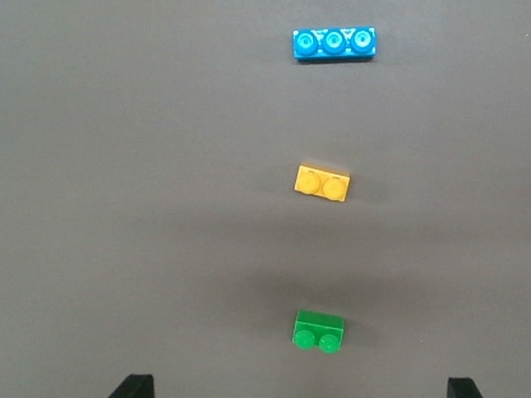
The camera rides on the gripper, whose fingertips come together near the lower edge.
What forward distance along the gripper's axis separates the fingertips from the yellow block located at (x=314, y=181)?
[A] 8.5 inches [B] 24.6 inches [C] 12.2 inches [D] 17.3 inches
D
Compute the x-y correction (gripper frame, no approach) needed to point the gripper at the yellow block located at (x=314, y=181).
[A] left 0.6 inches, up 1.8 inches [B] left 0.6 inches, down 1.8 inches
A
